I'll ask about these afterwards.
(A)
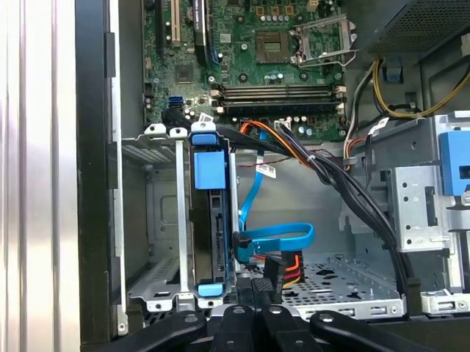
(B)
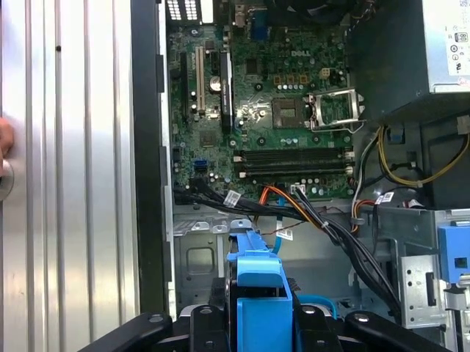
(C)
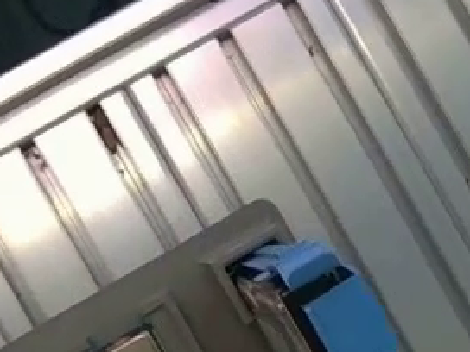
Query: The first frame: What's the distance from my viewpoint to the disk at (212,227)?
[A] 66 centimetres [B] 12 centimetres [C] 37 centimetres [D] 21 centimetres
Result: D
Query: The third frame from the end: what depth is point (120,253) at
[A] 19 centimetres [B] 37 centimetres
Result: A
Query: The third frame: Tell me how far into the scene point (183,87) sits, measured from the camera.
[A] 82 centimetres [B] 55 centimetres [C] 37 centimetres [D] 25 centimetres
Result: C
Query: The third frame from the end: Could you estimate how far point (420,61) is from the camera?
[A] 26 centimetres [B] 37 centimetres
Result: B
